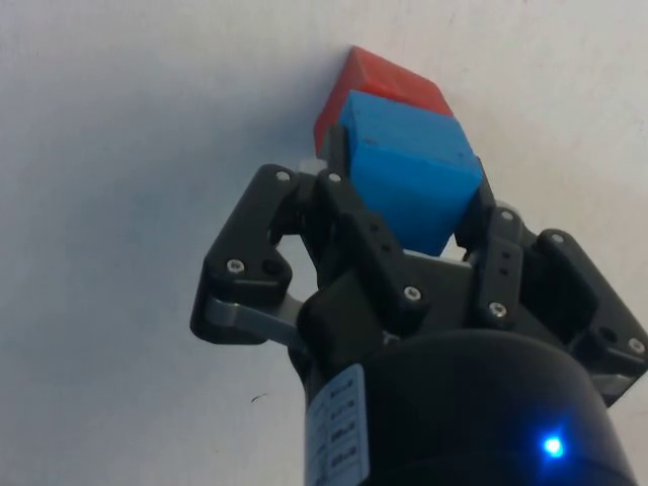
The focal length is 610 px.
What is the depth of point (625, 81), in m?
0.329
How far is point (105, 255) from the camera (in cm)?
37.4
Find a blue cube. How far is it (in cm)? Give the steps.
Location: (415, 164)
Endpoints: (351, 161), (473, 194)
Size in pixels = √((473 − 351)² + (194 − 161)²) = 126 px
True size ≈ 4.5 cm
Distance from the camera = focal length × true size ÷ size in pixels = 610 × 4.5 ÷ 126 = 21.8 cm
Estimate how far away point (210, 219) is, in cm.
36.3
